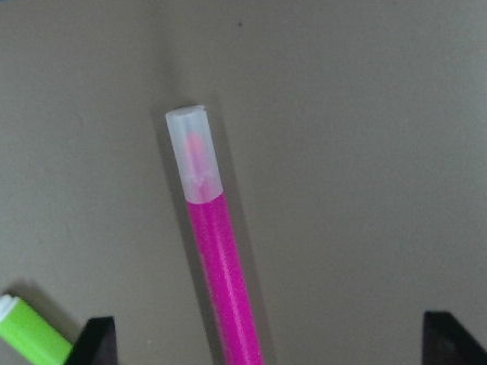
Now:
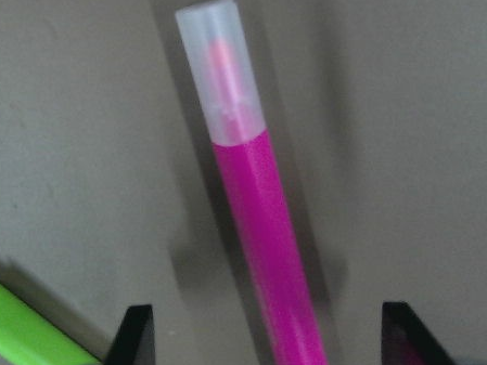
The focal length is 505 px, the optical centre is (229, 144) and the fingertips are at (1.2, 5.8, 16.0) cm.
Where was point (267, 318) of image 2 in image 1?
[220, 330]
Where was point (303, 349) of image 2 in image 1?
[246, 354]
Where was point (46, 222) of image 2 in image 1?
[62, 253]
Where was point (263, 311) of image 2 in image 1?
[219, 326]
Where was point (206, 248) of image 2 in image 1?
[178, 276]
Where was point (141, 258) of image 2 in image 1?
[130, 282]
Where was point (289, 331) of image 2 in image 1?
[236, 340]
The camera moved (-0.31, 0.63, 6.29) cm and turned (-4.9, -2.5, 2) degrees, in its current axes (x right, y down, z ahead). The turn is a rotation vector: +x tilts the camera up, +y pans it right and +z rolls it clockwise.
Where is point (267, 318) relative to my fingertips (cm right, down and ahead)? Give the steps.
In image 1: (220, 330)
Lens distortion: small
Corrected for the turn = (220, 330) rotated by (4.9, 2.5, -2) degrees = (248, 282)
Disparity in y = 282 - 318 = -36 px
Pixels from centre = 282 - 144 = 138 px
Depth = (focal length * move down - pixels from centre * move ahead) / disparity = (505 * 0.63 - 138 * 6.29) / (-36) = (318.15 - 868.02) / (-36) = -549.87 / (-36) = 15.3 cm
Right of the camera = (x - centre x) * depth / focal length = (267 - 229) * 15.3 / 505 = 1.2 cm
Down from the camera = (y - centre y) * depth / focal length = (318 - 144) * 15.3 / 505 = 5.3 cm
Offset = (right, down, depth) - fingertips = (1.2, 5.3, 15.3) - (1.2, 5.8, 16.0) = (0.0, -0.5, -0.7) cm
Between the fingers? yes
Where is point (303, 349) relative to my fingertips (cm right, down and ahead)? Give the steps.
In image 1: (246, 354)
Lens distortion: small
Corrected for the turn = (246, 354) rotated by (4.9, 2.5, -2) degrees = (274, 304)
Disparity in y = 304 - 349 = -45 px
Pixels from centre = 304 - 144 = 160 px
Depth = (focal length * move down - pixels from centre * move ahead) / disparity = (505 * 0.63 - 160 * 6.29) / (-45) = (318.15 - 1006.4) / (-45) = -688.25 / (-45) = 15.3 cm
Right of the camera = (x - centre x) * depth / focal length = (303 - 229) * 15.3 / 505 = 2.2 cm
Down from the camera = (y - centre y) * depth / focal length = (349 - 144) * 15.3 / 505 = 6.2 cm
Offset = (right, down, depth) - fingertips = (2.2, 6.2, 15.3) - (1.2, 5.8, 16.0) = (1.0, 0.4, -0.7) cm
Between the fingers? yes
